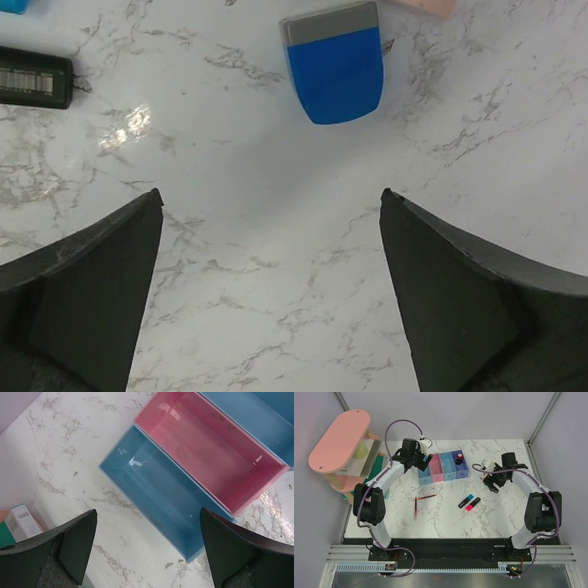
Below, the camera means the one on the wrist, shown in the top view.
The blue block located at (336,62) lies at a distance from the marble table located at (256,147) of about 6.2 cm.
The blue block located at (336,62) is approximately 4.3 cm in width.
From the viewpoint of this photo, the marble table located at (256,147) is 22.1 cm away.
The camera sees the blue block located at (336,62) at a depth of 18.9 cm.
